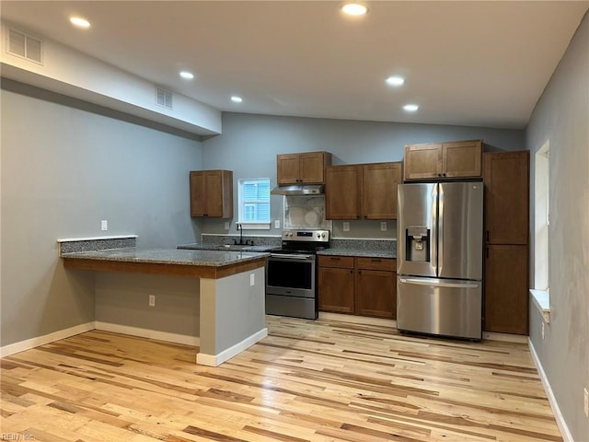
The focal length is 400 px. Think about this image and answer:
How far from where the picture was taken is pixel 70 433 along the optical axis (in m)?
2.49

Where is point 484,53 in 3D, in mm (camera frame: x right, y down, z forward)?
(1253, -1101, 2629)

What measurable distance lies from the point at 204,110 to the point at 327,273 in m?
3.03

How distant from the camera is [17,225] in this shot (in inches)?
151

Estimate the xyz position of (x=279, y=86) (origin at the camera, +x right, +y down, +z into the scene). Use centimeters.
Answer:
(-16, -144, 425)

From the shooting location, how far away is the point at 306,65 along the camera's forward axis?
340 centimetres

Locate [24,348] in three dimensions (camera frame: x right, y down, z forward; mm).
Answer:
(-2669, 1259, 3939)

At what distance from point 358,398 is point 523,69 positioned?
2.67 m

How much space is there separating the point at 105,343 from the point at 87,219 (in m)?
1.41

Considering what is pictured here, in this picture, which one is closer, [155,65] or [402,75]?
[402,75]

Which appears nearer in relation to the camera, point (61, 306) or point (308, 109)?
point (61, 306)

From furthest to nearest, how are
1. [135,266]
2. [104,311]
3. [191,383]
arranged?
[104,311] → [135,266] → [191,383]

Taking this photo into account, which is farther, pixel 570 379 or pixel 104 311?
pixel 104 311

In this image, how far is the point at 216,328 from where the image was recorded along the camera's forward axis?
361 centimetres

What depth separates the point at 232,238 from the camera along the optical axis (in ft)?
21.1

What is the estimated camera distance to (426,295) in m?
4.42

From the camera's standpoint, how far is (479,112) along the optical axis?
13.6 feet

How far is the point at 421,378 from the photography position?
3367 millimetres

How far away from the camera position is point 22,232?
389cm

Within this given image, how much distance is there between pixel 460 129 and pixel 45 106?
15.4ft

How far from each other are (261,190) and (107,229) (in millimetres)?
2357

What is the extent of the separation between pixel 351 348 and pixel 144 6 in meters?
3.50

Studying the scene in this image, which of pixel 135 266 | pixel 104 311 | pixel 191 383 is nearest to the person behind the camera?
pixel 191 383
